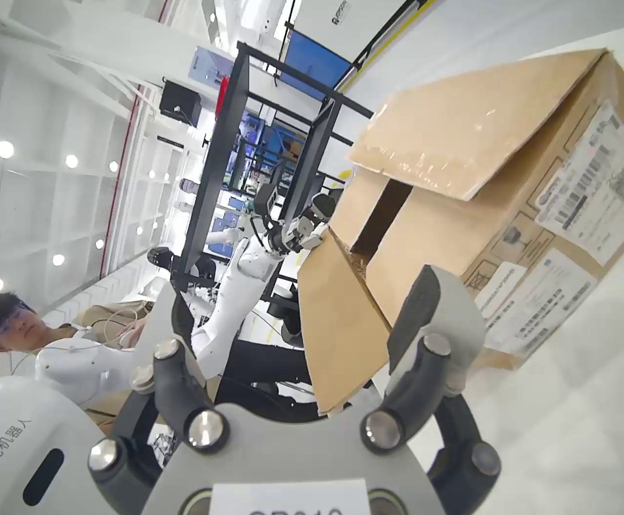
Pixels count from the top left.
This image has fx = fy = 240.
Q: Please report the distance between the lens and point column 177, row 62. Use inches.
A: 112.3
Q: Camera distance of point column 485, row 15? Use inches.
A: 50.7
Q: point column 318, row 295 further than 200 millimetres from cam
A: Yes
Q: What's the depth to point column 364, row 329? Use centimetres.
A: 25.3
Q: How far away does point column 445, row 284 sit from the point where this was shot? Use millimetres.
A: 81
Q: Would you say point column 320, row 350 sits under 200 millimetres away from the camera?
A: No
